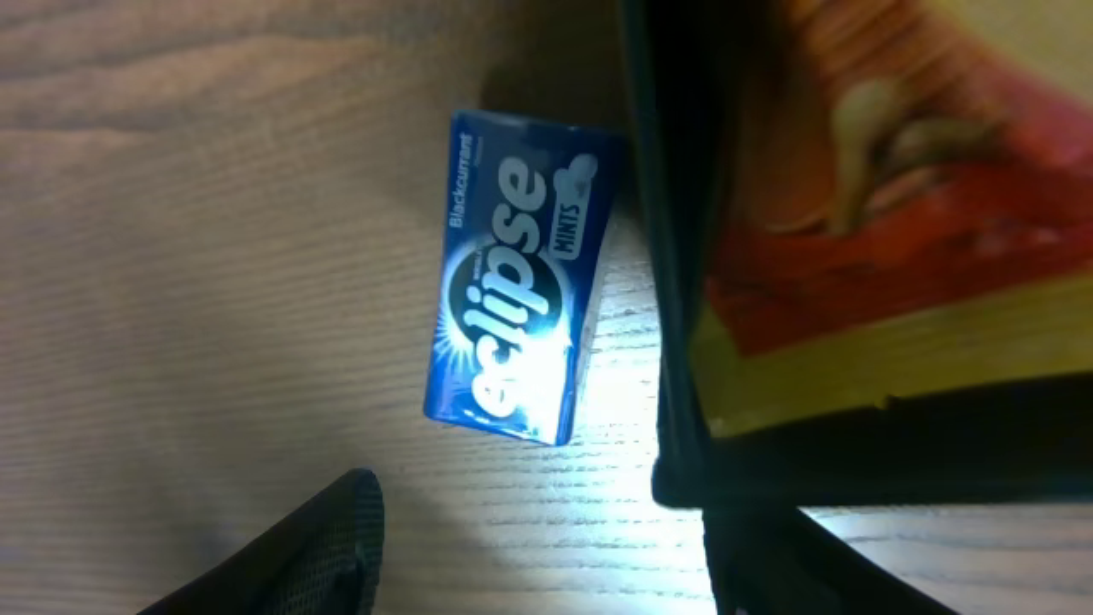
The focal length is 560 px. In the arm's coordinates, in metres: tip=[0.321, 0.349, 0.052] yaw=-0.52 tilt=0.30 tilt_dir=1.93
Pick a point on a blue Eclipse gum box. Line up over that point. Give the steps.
Blue Eclipse gum box: pixel (537, 169)
Going straight down, the gripper lands at: (582, 408)
Error right in the image ≈ -0.010 m
Error up in the image ≈ 0.056 m
Image right, in the arm's axes = (cos(yaw), sin(yaw)) = (cos(-0.52), sin(-0.52)) = (0.868, -0.497)
Image up, in the arm's axes = (-sin(yaw), cos(yaw)) = (0.497, 0.868)
Move = error right × image right + error up × image up = -0.010 × (0.868, -0.497) + 0.056 × (0.497, 0.868) = (0.019, 0.054) m
Goal = tip + move = (0.321, 0.349) + (0.019, 0.054) = (0.340, 0.403) m
Distance to move = √(0.019² + 0.054²) = 0.057 m
Lined up before the move (within 0.02 m)? 0.057 ≥ 0.02, so no
